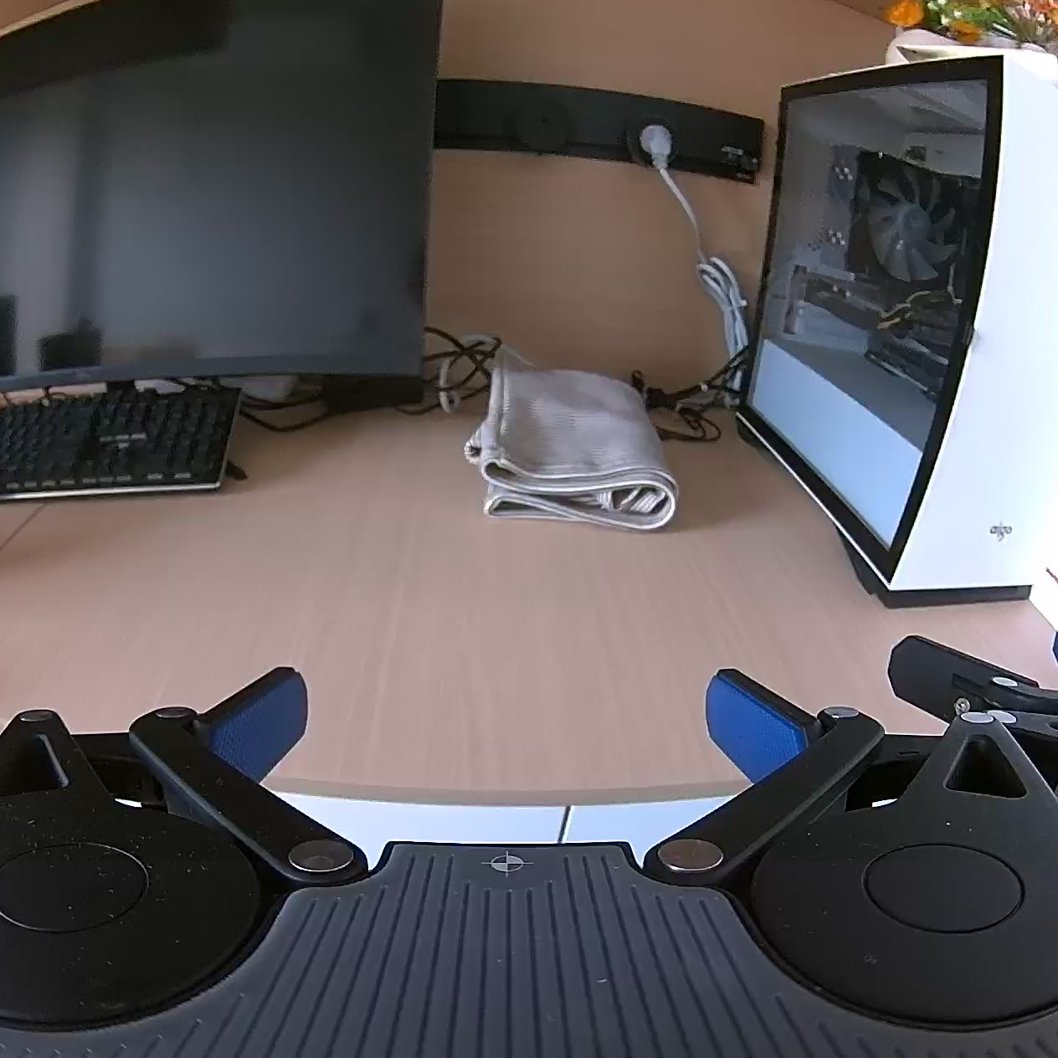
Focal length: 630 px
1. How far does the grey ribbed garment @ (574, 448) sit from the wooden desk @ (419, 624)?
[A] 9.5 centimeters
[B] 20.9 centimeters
[B] 20.9 centimeters
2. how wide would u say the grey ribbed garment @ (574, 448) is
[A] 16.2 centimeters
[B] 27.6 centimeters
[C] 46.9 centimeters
[A] 16.2 centimeters
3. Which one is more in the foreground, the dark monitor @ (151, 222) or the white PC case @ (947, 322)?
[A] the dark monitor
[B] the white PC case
[B] the white PC case
